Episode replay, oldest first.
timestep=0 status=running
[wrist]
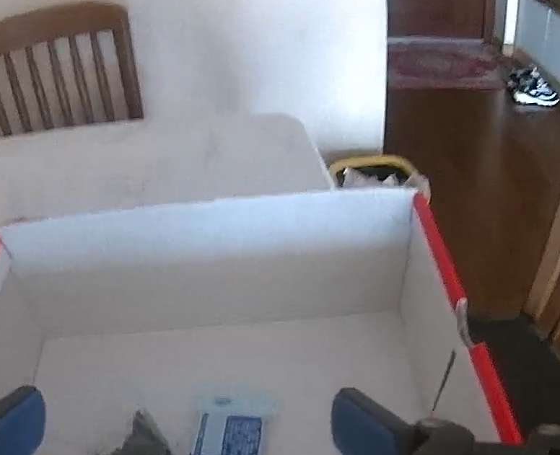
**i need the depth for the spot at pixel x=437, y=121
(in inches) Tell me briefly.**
It's 86.7in away.

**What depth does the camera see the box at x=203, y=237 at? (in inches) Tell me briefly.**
About 13.3in.

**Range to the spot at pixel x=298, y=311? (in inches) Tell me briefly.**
I'd estimate 15.1in.

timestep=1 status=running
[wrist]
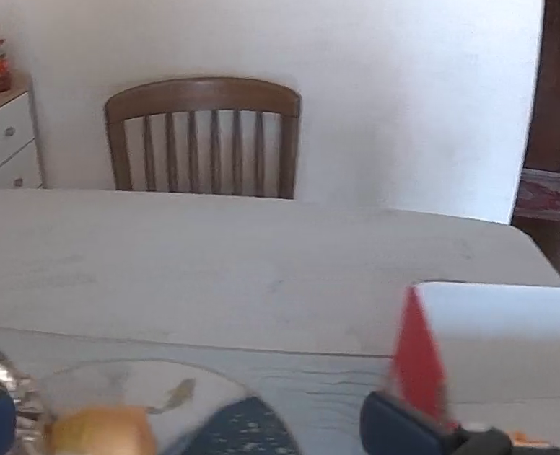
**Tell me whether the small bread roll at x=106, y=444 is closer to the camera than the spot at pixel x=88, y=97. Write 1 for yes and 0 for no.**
1

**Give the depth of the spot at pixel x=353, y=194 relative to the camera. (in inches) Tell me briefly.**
55.0in from the camera.

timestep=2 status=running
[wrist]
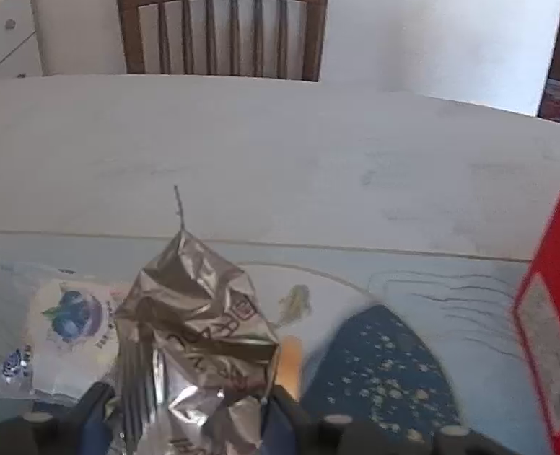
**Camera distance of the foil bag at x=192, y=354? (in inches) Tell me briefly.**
Approximately 4.9in.

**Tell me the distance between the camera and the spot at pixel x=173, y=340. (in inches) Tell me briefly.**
The camera is 4.9in from the spot at pixel x=173, y=340.

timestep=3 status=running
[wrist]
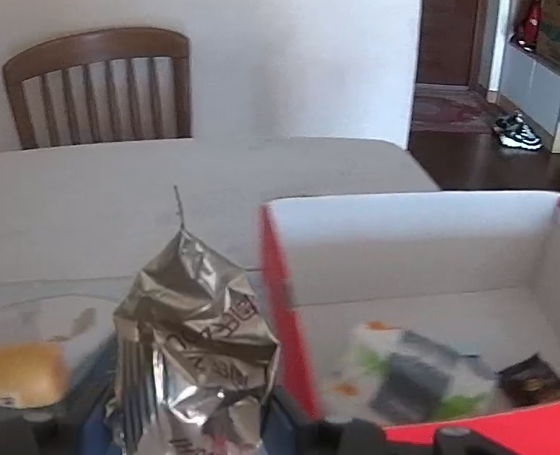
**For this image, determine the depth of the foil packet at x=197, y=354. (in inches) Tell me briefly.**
I'd estimate 4.8in.

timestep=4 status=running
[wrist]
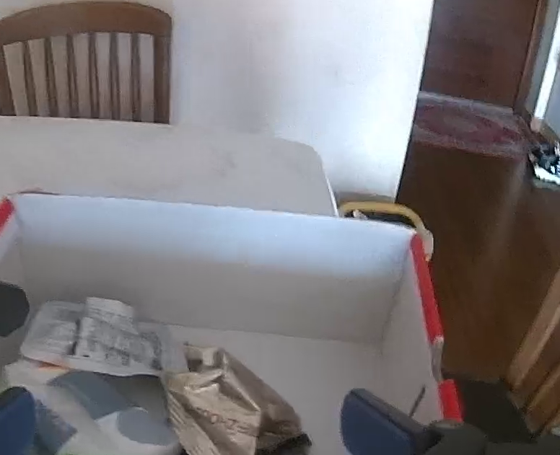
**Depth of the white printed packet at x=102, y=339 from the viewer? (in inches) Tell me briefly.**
It's 13.1in away.

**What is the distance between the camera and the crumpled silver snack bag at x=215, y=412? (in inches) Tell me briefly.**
Roughly 10.7in.

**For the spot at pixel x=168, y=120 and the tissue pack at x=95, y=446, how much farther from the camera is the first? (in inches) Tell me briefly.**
Just about 41.7in.

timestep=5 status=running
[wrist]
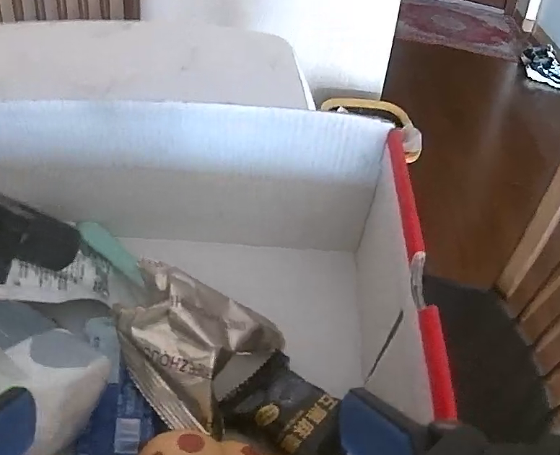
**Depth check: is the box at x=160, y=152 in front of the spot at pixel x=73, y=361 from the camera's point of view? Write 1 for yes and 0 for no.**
0

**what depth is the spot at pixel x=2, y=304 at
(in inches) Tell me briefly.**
Around 9.9in.

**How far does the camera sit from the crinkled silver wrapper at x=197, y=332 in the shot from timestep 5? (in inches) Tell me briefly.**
It's 10.0in away.

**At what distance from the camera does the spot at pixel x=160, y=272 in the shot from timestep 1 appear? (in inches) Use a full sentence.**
The spot at pixel x=160, y=272 in the shot from timestep 1 sits about 21.4in away.

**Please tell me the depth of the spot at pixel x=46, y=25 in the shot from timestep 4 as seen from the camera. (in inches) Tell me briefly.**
I'd say 43.9in.

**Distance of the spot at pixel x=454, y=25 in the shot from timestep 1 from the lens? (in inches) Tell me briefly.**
Looks like 46.9in.

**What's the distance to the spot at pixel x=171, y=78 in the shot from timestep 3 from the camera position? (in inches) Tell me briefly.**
About 50.6in from the camera.

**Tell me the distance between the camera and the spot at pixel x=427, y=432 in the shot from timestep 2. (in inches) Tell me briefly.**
Somewhere near 11.0in.

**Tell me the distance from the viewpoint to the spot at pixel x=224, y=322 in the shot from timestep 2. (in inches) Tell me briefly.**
About 5.1in.

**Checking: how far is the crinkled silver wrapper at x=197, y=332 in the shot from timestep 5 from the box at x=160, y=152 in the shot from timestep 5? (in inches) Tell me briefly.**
~4.5in

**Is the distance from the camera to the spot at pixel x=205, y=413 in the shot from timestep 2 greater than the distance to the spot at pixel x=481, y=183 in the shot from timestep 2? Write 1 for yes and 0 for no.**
0

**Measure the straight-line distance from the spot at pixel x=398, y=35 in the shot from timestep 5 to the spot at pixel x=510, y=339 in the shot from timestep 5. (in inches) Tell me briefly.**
Somewhere around 76.2in.

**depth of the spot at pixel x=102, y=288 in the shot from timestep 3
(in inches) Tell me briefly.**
It's roughly 19.0in from the lens.

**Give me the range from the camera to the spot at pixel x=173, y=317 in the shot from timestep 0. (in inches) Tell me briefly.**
Approximately 14.9in.

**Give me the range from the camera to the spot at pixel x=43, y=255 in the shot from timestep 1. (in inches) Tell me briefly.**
22.2in, roughly.

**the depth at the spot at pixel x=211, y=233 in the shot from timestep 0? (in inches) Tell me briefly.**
Roughly 13.3in.

